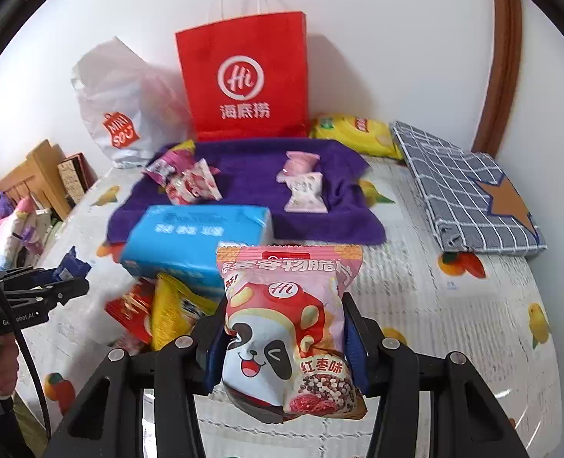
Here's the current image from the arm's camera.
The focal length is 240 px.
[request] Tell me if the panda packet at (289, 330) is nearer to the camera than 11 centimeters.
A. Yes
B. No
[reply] A
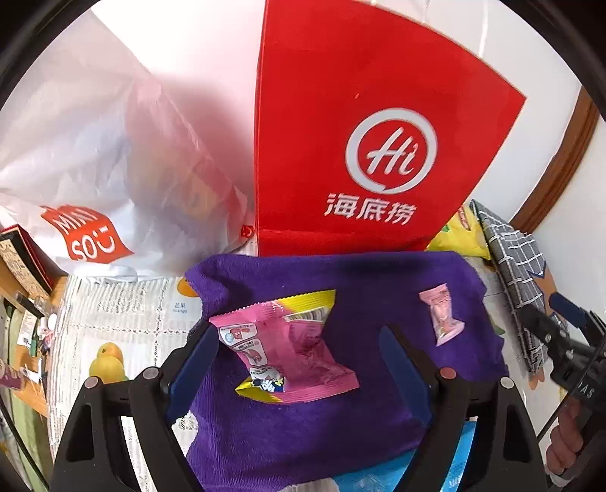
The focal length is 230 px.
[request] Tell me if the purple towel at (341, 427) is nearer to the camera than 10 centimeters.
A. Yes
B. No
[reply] B
